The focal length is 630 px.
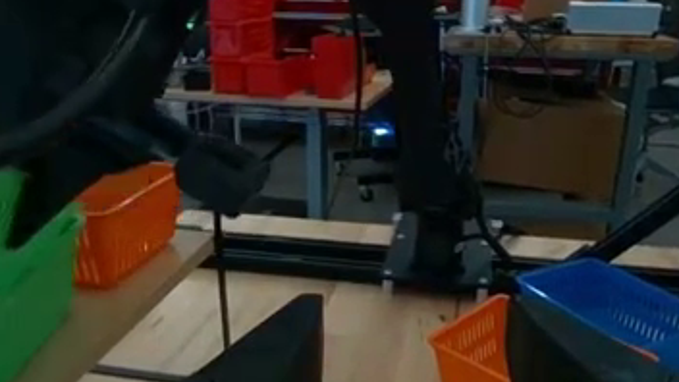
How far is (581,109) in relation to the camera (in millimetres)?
2448

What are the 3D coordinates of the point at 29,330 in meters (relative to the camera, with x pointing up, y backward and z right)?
(-0.072, -0.325, -0.159)

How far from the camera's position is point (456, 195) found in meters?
0.676

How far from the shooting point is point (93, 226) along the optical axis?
15.51 inches

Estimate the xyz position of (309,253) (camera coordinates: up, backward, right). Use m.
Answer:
(-0.081, -0.805, -0.037)

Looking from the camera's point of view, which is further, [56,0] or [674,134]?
[674,134]

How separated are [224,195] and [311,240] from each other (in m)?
0.579

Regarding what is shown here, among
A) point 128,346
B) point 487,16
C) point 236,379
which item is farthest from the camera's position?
point 487,16

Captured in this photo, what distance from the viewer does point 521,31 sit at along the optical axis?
7.529 feet

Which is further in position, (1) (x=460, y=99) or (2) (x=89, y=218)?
(1) (x=460, y=99)

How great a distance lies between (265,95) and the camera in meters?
2.336

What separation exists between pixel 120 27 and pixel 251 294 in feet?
1.684

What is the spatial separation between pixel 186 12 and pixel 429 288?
525mm

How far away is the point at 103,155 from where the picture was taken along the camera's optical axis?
10.99 inches

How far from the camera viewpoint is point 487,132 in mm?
2547

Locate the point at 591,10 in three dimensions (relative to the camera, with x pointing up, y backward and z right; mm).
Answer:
(645, -2223, 904)

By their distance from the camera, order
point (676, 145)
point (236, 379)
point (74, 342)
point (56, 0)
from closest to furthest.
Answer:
point (236, 379), point (56, 0), point (74, 342), point (676, 145)

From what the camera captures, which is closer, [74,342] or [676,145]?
[74,342]

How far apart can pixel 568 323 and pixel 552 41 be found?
7.592 feet

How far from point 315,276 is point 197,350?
192mm

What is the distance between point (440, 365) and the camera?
51.4cm

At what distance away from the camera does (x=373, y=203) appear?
3.221 metres

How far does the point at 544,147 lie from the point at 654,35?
57.0 centimetres
